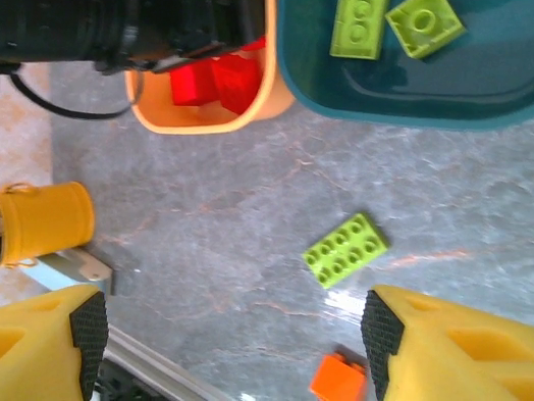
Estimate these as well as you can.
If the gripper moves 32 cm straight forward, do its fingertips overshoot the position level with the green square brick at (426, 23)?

yes

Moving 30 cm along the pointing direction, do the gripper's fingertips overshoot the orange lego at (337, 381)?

yes

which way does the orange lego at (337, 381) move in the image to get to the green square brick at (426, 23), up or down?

up

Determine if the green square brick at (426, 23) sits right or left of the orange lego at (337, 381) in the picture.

right

